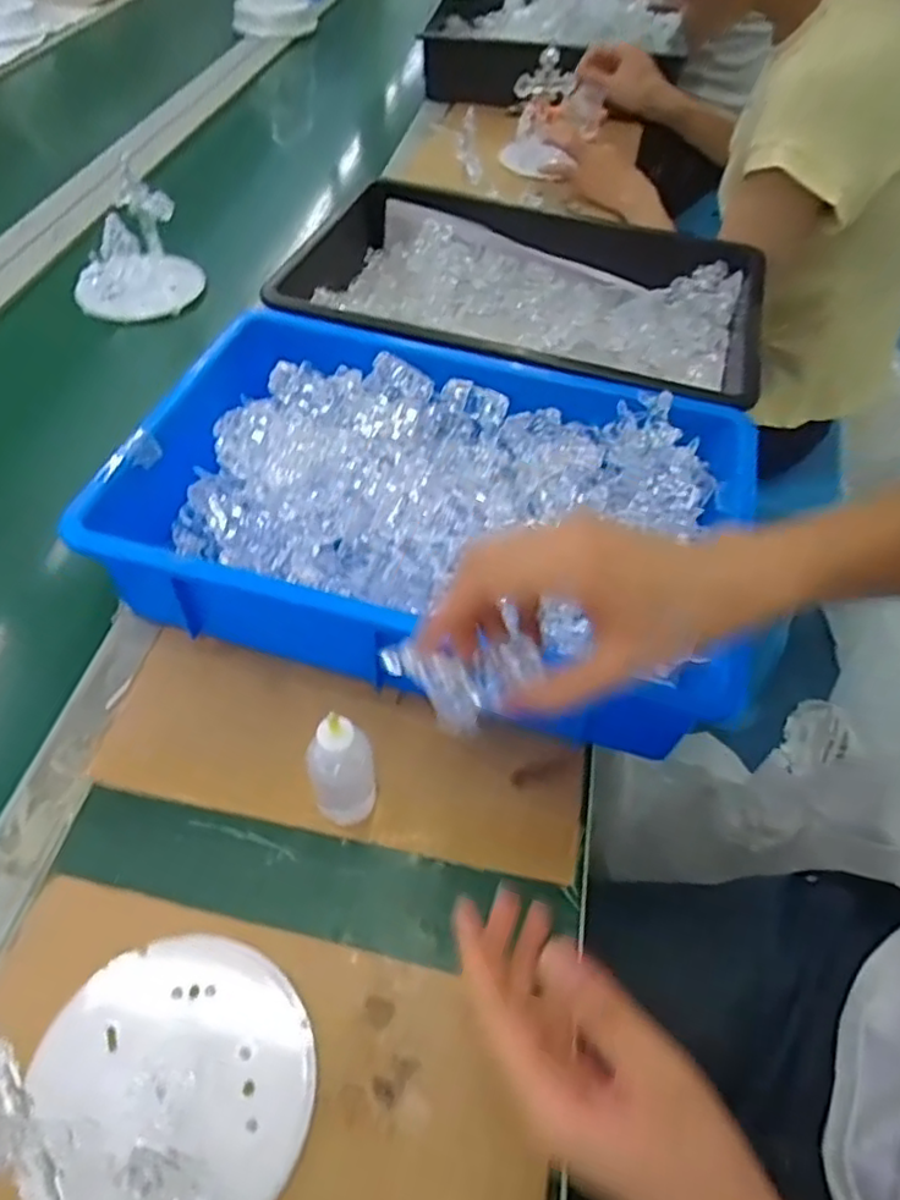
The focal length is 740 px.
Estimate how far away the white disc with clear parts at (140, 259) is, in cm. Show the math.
Edges: (124, 161), (124, 323)
True size ~ 16.8 cm
Size in pixels = 323 - 161 = 162 px
Distance = focal length * true size / size in pixels = 740 * 16.8 / 162 = 76.7 cm
